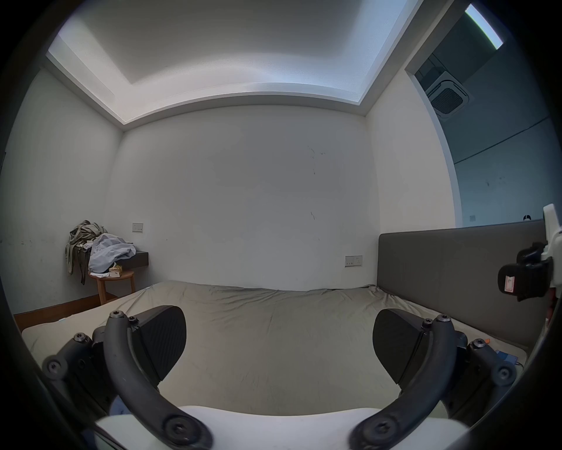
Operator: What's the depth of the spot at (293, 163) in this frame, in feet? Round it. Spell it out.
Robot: Five feet.
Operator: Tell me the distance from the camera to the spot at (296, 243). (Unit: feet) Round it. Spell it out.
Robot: Five feet.
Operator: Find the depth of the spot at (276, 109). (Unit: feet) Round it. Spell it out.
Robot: Five feet.
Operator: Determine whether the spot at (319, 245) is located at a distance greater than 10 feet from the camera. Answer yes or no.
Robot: No.
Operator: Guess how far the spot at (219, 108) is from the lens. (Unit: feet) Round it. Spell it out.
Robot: Five feet.
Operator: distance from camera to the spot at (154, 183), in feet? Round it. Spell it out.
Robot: Five feet.
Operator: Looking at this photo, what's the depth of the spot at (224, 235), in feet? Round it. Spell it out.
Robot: Five feet.
